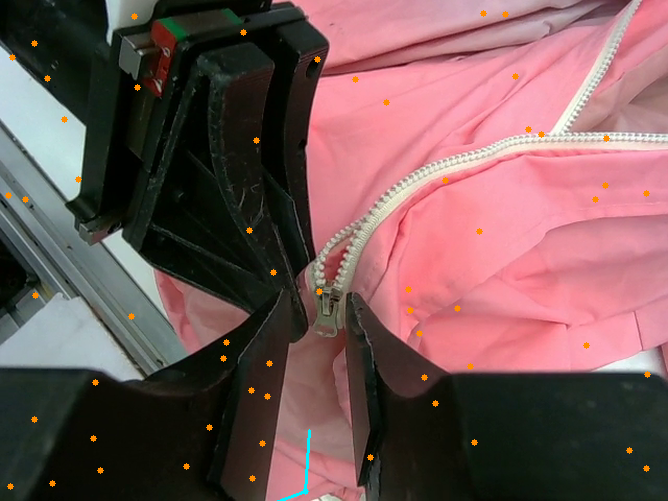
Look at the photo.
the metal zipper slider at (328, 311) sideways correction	0.4 cm right
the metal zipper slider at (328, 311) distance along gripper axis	1.0 cm
